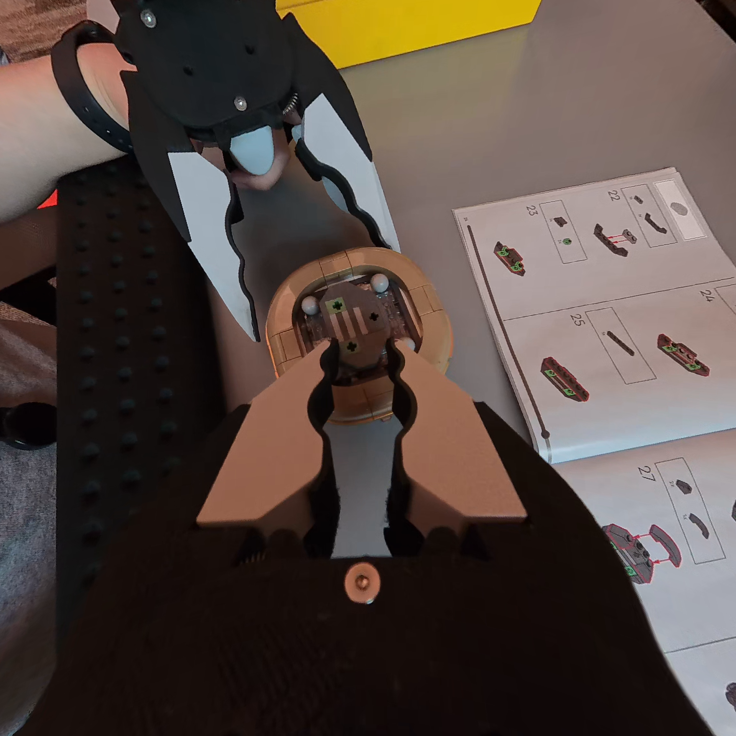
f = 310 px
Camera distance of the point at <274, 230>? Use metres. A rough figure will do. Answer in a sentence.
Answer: In camera coordinates, the point at <274, 230> has a depth of 0.24 m.
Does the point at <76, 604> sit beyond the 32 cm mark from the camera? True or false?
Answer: False.
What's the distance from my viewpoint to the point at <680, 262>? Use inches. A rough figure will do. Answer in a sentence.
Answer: The point at <680, 262> sits 9 in from the camera.
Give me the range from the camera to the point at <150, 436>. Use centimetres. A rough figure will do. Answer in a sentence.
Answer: The camera sees the point at <150, 436> at a depth of 18 cm.
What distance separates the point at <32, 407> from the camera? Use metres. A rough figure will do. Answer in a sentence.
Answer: The depth of the point at <32, 407> is 0.20 m.
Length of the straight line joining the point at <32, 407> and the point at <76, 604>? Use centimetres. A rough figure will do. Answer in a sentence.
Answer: The point at <76, 604> lies at a distance from the point at <32, 407> of about 13 cm.
